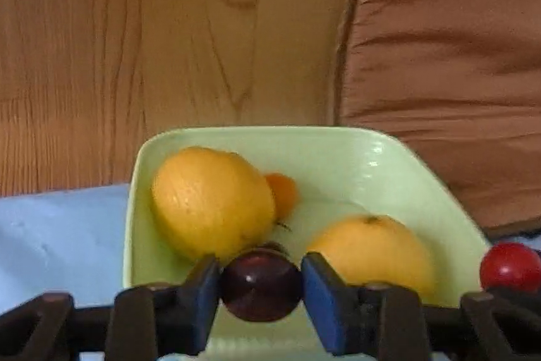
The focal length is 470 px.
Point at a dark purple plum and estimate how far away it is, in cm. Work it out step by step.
Pixel: (261, 285)
Opposite edges: (230, 312), (290, 262)
Apparent span = √((290 − 230)² + (312 − 262)²) = 78 px
True span ≈ 2.6 cm
Depth = focal length × true span ÷ apparent span = 470 × 2.6 ÷ 78 = 15.7 cm
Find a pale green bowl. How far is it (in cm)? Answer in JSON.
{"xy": [373, 146], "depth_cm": 31.4}
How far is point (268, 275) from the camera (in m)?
0.147
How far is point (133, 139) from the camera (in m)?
0.359
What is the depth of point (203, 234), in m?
0.230
